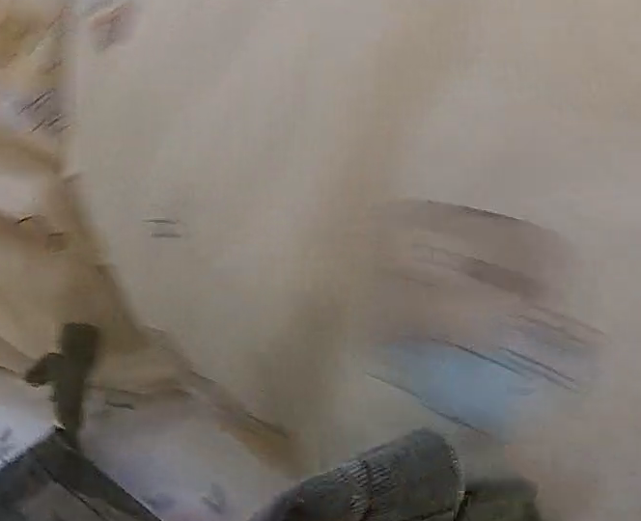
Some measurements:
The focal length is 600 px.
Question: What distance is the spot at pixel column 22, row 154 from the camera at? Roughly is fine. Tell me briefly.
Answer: Estimated at 215 mm.

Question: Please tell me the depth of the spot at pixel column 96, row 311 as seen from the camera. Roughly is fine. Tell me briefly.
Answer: It's roughly 245 mm from the lens.

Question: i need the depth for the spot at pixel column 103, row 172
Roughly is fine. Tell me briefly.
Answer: About 181 mm from the camera.

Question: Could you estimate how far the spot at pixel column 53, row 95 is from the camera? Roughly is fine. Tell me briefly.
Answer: I'd estimate 208 mm.

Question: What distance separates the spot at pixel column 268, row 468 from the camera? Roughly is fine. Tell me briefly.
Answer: Looks like 247 mm.

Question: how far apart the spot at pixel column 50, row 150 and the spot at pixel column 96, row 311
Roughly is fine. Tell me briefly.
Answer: About 74 mm.

